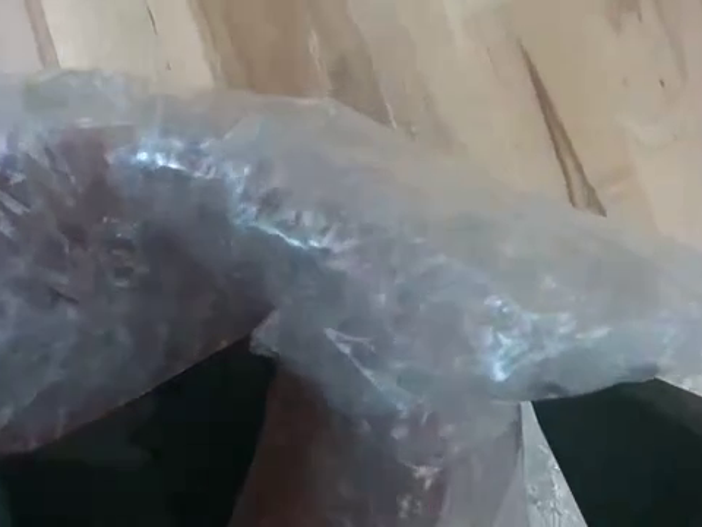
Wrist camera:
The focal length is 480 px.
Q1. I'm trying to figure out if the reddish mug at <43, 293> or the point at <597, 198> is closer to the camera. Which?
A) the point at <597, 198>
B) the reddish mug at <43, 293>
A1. B) the reddish mug at <43, 293>

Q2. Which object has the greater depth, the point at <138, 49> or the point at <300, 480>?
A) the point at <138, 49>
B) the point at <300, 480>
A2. A) the point at <138, 49>

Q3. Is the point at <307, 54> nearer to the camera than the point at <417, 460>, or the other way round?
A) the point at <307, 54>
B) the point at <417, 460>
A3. B) the point at <417, 460>

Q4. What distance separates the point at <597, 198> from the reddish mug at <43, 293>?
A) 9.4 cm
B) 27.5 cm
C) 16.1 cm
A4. C) 16.1 cm

